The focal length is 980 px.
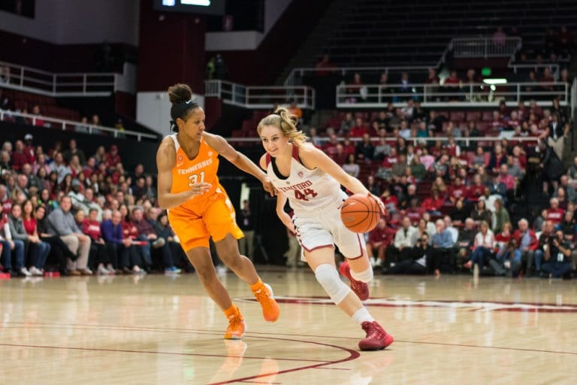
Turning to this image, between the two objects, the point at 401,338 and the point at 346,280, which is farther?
the point at 346,280

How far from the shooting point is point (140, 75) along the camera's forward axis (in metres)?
26.8

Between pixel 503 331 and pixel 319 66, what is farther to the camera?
pixel 319 66

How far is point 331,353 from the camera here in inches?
250

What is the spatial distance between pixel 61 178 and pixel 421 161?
26.6ft

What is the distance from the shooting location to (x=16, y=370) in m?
5.46

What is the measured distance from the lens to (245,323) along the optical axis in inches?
315

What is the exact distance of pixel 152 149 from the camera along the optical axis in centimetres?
2408

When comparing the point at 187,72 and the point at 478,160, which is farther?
the point at 187,72

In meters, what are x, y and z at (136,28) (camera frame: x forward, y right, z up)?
(29.05, -4.52, 4.87)

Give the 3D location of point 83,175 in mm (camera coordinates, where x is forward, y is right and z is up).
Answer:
(18938, -3962, 327)

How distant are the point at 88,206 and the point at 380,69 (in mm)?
13050

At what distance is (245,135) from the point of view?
2647 cm

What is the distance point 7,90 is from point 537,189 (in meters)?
13.1

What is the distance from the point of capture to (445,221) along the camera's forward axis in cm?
1955

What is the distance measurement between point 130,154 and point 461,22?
1270 centimetres

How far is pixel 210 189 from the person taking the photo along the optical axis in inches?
286

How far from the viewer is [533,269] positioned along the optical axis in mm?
18625

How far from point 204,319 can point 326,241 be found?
2.31 meters

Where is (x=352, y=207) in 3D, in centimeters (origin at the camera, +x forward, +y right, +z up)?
(668, 44, -10)

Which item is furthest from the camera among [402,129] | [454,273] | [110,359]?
[402,129]

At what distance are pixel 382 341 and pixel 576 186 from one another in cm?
1415

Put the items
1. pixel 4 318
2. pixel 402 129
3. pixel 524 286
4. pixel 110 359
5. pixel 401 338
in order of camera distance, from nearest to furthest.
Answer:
pixel 110 359 < pixel 401 338 < pixel 4 318 < pixel 524 286 < pixel 402 129
